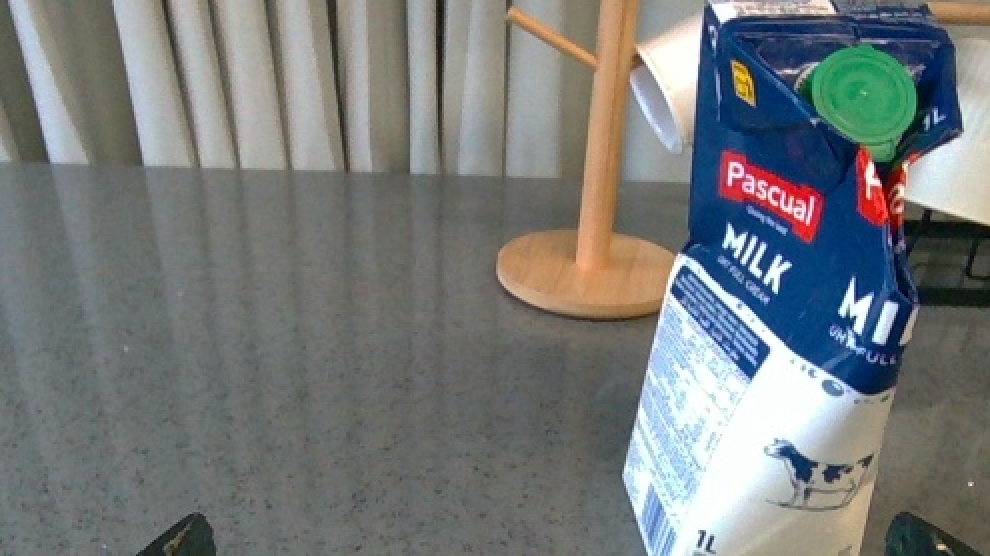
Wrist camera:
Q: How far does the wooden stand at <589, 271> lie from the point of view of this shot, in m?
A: ~0.532m
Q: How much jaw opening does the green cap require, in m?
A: ~0.030m
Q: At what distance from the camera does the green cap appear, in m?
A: ~0.223m
